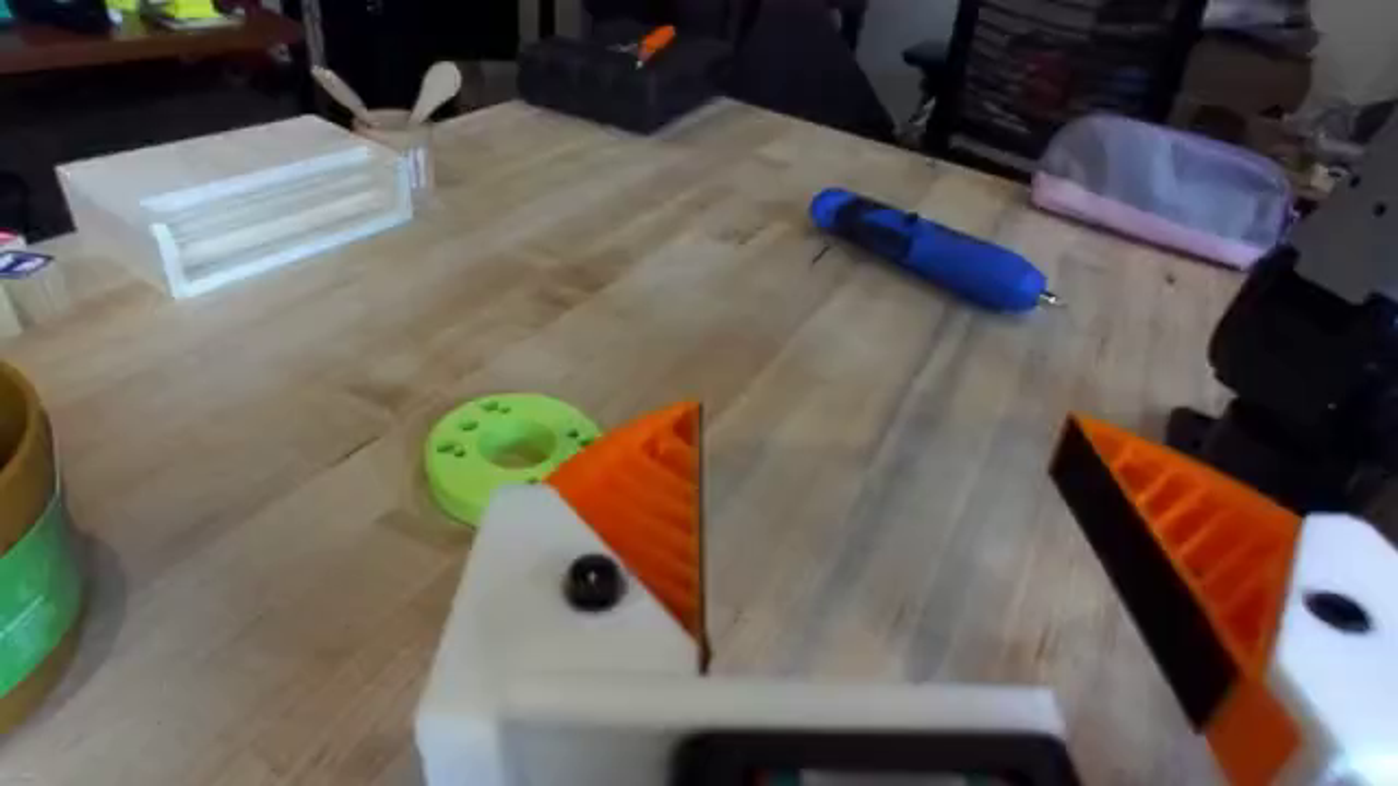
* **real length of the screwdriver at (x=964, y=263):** 23cm
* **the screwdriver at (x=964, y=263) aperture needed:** 4cm
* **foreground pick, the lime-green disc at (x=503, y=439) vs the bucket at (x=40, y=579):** the bucket
